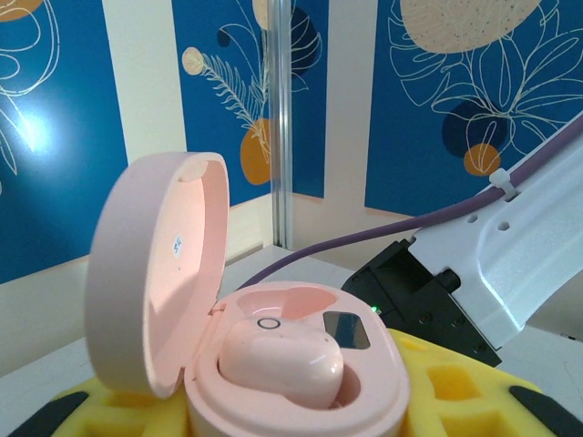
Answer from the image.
Operator: If you measured straight from the pink oval plastic charging case at (132,350) to the seated earbud at (290,359) with a ruler, what would you get?
Robot: 2.4 cm
Operator: How far away does the lid sit from the point where this was shot?
Robot: 4.8 cm
